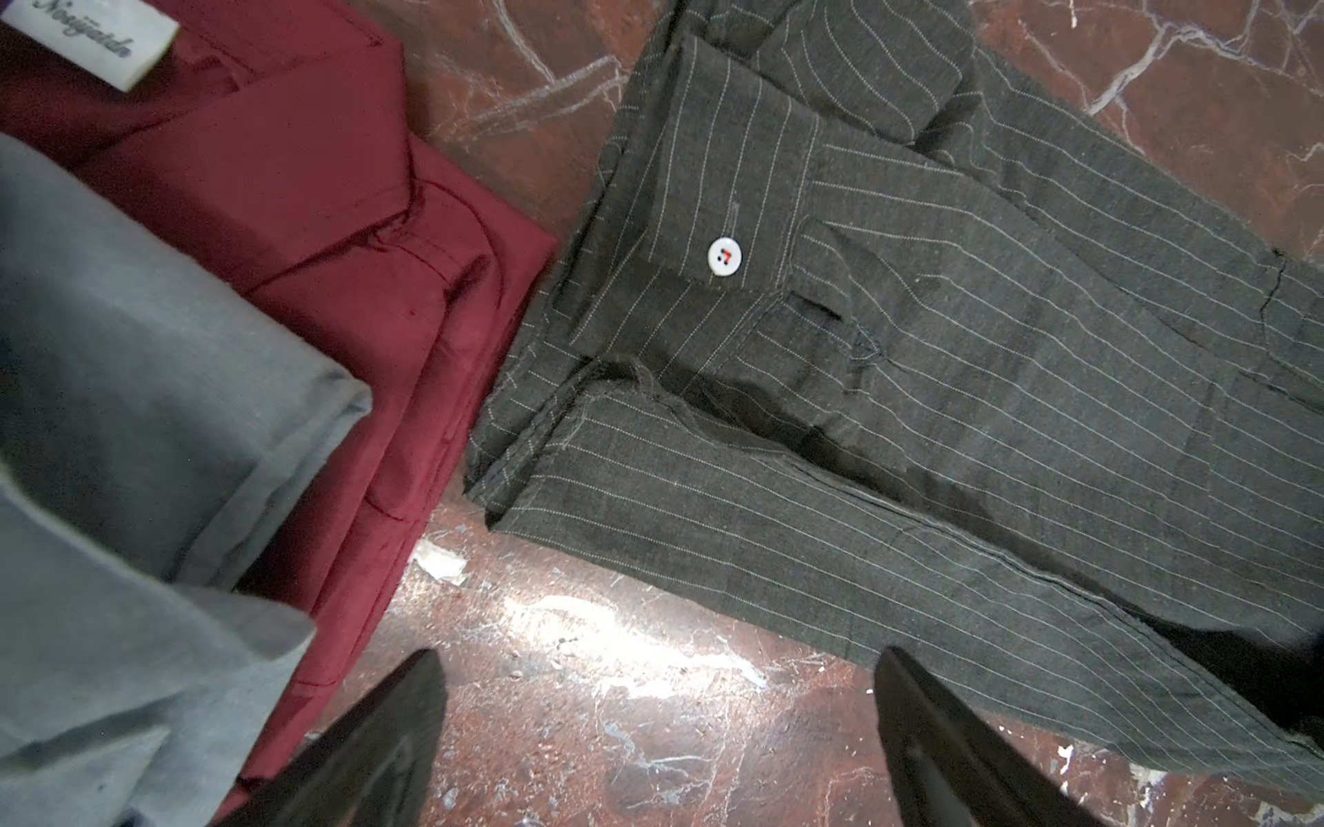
(1) After a vertical flip (top swapped with bottom), which half of the image would the part of the cloth located at (963, 437) be in, right or left?
Solution: right
(2) Is it true that the part of the cloth located at (963, 437) is anywhere but the left half of the image?
Solution: yes
